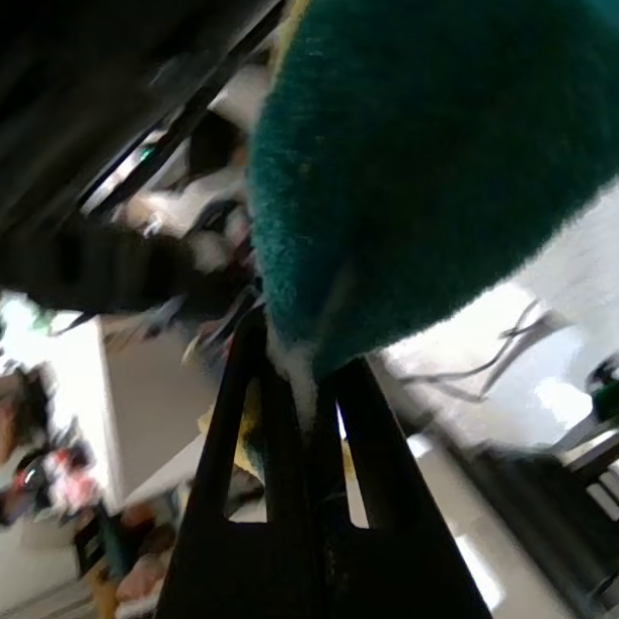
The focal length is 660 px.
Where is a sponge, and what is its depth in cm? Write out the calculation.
Position in the image: (468, 102)
Opposite edges: (293, 28), (522, 262)
Apparent size = √((522 − 293)² + (262 − 28)²) = 327 px
Physical size ≈ 4.7 cm
Depth = focal length × physical size ÷ apparent size = 660 × 4.7 ÷ 327 = 9.5 cm
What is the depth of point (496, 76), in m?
0.09
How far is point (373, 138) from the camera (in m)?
0.09
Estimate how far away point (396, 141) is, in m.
0.09
